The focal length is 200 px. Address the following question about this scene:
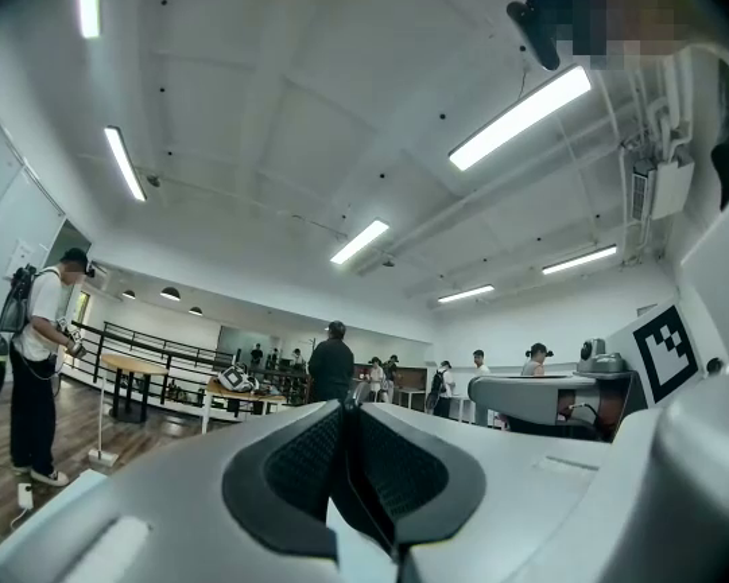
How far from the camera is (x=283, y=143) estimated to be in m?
2.145

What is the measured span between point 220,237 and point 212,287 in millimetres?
986

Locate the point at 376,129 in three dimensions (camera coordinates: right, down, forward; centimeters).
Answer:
(16.1, -182.1, 197.2)

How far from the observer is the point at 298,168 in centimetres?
251.8

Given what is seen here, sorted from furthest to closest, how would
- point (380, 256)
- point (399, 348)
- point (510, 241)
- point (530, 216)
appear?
point (399, 348) > point (380, 256) > point (510, 241) > point (530, 216)

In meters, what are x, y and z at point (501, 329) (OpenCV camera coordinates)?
(3.308, 0.865, 4.370)

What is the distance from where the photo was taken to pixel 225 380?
1.978 m

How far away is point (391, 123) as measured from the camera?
6.147ft

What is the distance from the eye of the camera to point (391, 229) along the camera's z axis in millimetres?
3470

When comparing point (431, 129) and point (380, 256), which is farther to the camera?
point (380, 256)

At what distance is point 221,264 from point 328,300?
222.1 centimetres

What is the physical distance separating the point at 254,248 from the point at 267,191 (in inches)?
47.76

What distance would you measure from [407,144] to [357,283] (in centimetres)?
324.9

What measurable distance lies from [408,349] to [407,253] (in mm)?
3559

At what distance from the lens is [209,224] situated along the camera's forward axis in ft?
10.282

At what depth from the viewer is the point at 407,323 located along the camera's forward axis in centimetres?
550.0

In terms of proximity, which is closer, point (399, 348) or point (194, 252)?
point (194, 252)

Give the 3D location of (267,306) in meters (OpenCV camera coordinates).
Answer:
(-1.782, 0.262, 3.484)

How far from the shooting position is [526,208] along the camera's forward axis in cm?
246.2

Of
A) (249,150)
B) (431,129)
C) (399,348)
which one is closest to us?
(431,129)

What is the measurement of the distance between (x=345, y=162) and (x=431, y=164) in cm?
108.4

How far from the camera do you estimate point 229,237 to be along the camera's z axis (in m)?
3.329

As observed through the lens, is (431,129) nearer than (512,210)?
Yes
